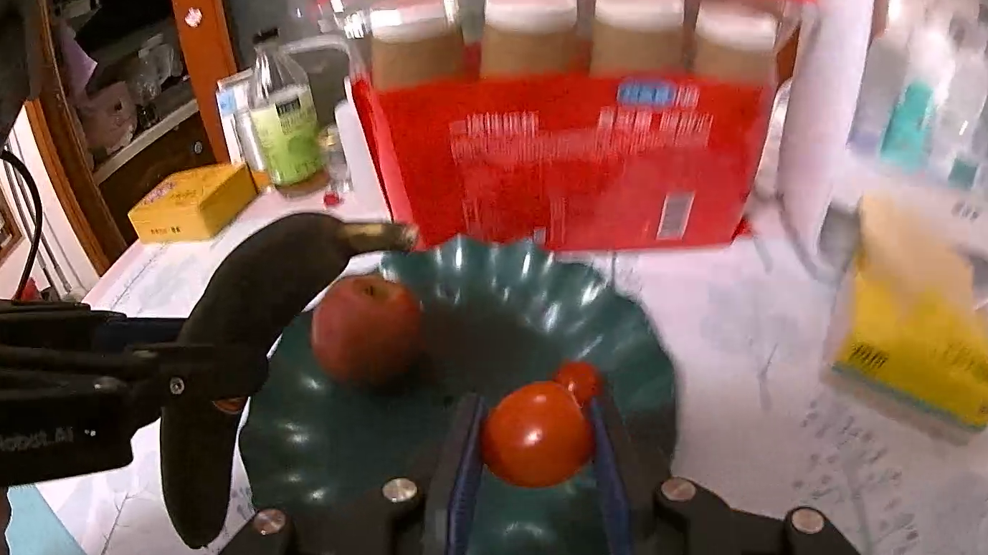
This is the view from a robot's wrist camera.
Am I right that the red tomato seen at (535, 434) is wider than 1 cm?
Yes.
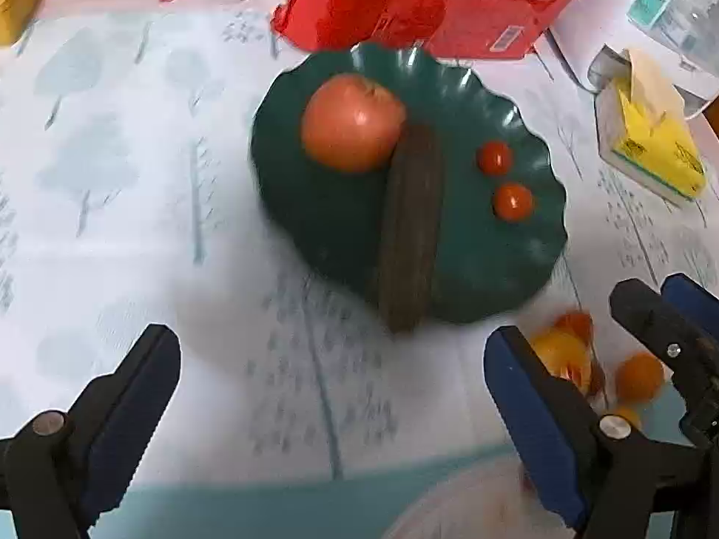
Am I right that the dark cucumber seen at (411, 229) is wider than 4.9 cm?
No.
